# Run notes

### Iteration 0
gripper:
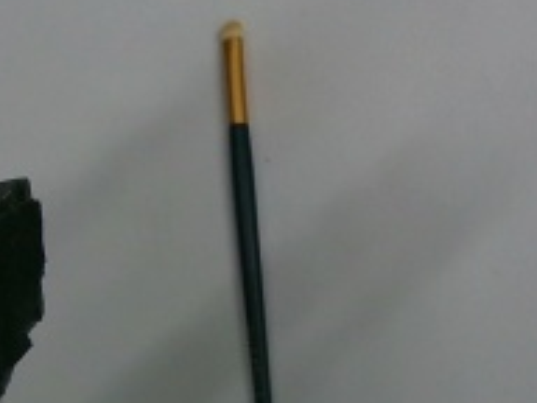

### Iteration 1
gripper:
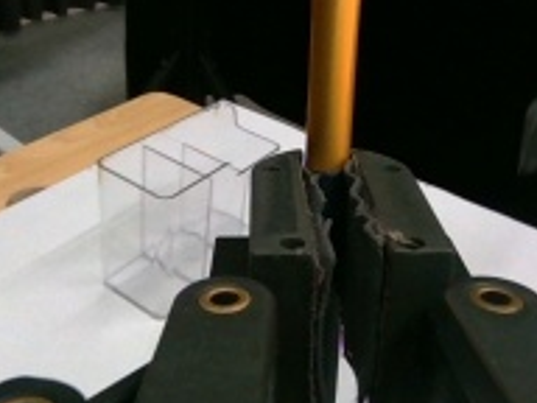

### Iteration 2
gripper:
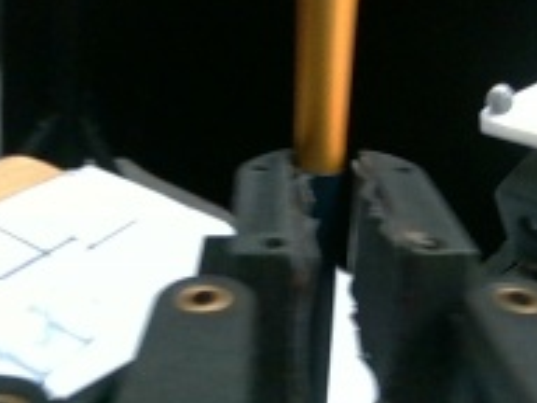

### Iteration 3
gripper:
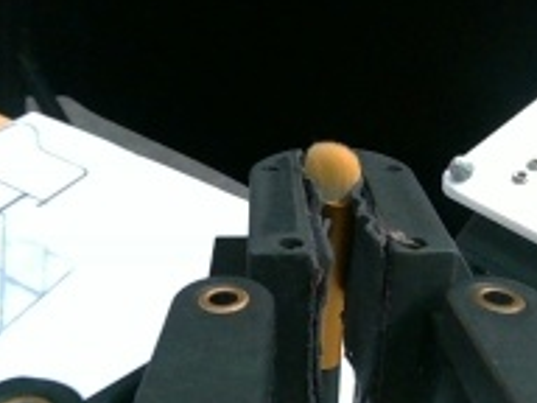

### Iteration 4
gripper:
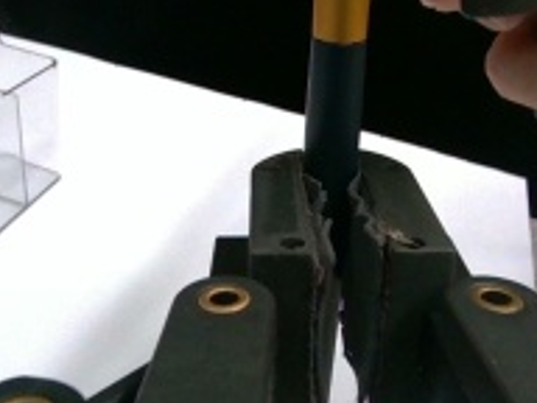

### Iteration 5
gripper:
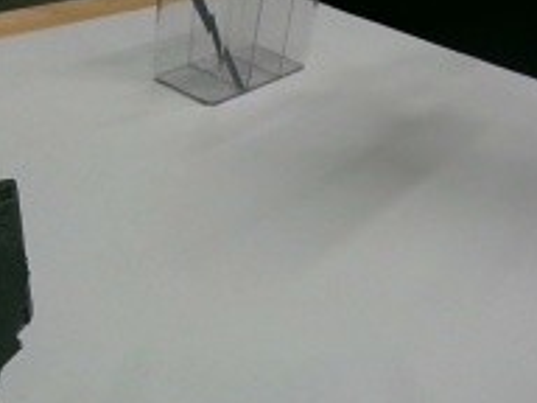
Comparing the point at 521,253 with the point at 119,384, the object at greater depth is the point at 521,253.
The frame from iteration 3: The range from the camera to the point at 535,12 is 1019 millimeters.
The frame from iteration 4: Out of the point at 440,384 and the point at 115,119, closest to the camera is the point at 440,384.
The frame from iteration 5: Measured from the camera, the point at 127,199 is 323 millimeters away.
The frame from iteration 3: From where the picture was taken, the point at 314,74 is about 1195 millimeters away.
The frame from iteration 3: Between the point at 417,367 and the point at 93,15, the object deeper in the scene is the point at 93,15.
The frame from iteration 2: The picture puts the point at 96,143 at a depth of 1553 millimeters.
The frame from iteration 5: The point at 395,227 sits 342 millimeters from the camera.
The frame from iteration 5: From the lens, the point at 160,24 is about 422 millimeters away.
